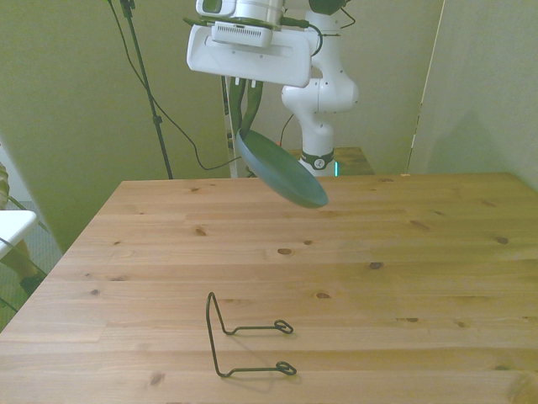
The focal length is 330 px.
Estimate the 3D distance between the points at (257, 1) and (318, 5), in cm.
12.7
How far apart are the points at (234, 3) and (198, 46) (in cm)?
8.8
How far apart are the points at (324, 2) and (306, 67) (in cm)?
12.6
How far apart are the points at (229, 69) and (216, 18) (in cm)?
7.3
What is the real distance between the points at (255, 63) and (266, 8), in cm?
7.6
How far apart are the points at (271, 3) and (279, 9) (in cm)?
1.7
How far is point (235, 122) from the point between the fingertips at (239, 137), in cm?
2.8
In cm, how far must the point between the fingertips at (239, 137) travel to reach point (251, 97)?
7.2
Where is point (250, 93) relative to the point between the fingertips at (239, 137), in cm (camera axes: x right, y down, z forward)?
1.9, -6.4, -3.5
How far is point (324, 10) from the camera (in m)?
0.542
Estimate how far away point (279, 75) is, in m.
0.507
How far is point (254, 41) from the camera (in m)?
0.504
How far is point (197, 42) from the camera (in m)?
0.518
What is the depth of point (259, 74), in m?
0.513
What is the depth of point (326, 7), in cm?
53.4
